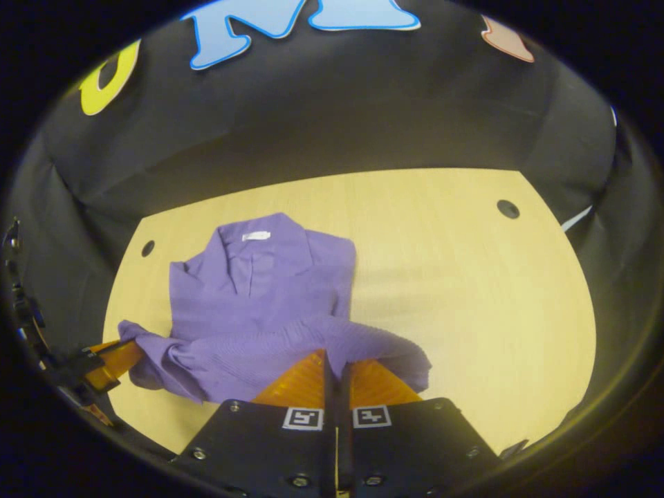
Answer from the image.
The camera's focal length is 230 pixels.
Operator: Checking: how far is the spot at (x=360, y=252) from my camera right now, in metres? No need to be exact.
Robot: 0.36m.
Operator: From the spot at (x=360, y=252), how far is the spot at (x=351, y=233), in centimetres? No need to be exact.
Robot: 5cm.
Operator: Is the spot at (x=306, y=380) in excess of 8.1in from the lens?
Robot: No.
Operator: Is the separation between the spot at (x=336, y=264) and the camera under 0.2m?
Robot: No.
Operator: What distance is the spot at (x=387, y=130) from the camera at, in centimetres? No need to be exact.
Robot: 37cm.
